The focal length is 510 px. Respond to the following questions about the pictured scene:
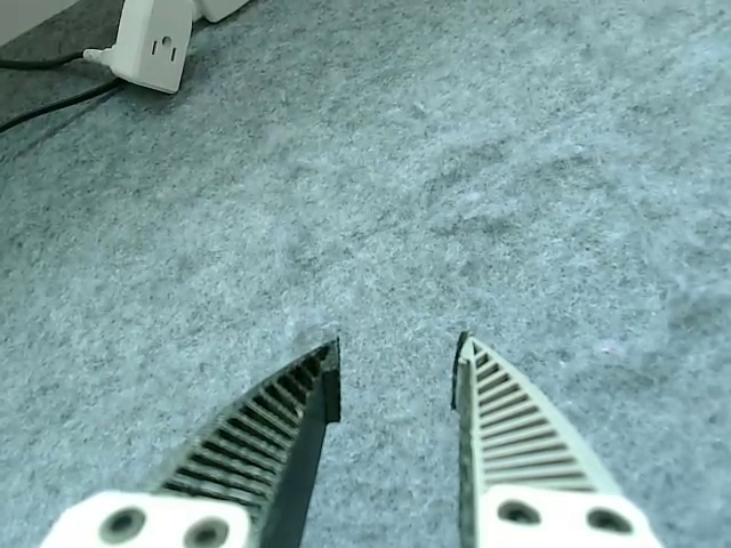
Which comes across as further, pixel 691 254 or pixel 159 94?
pixel 159 94

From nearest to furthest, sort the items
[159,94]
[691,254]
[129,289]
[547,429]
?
1. [547,429]
2. [691,254]
3. [129,289]
4. [159,94]

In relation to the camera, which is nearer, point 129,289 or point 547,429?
point 547,429

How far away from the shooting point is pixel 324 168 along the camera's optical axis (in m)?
0.229

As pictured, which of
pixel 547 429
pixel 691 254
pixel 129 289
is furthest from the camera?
pixel 129 289

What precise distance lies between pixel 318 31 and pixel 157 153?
0.348ft

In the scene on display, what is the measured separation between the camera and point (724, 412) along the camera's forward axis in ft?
0.482

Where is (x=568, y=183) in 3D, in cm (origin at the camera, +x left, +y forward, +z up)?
(-7.8, 19.6, 3.6)

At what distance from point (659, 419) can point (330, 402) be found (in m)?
0.097

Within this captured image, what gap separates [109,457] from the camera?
0.189 meters

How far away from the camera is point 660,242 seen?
0.176 metres

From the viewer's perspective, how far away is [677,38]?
214mm

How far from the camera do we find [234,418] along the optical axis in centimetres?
10.4

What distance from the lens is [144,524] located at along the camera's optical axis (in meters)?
0.074

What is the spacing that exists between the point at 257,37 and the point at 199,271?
0.147m

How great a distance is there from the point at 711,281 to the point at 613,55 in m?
0.109

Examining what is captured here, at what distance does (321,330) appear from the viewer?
193mm

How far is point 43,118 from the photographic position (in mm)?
307

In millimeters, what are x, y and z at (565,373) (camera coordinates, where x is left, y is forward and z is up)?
(-64, 164, -31)

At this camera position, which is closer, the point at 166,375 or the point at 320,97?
the point at 166,375

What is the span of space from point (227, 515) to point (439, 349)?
0.114m

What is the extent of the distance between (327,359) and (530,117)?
0.470ft

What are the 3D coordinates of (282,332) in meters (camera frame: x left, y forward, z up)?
(0.031, 0.195, -0.021)
